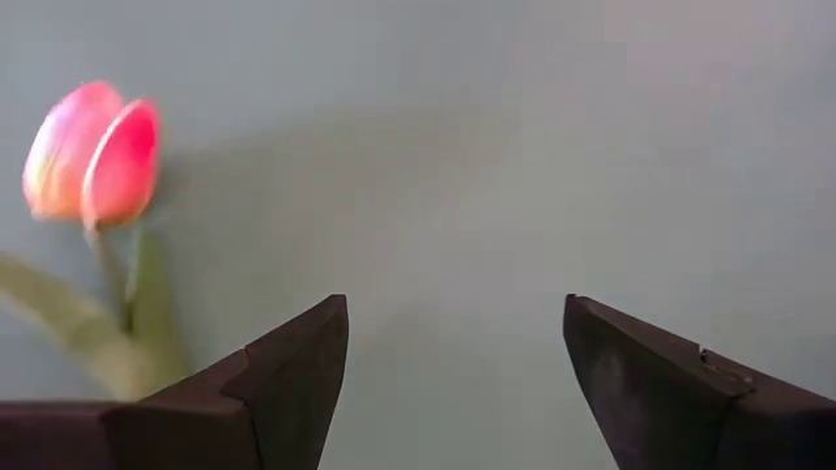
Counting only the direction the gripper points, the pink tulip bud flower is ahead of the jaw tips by four centimetres.
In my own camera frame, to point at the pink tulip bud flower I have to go up.
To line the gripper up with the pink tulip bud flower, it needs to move twelve centimetres left.
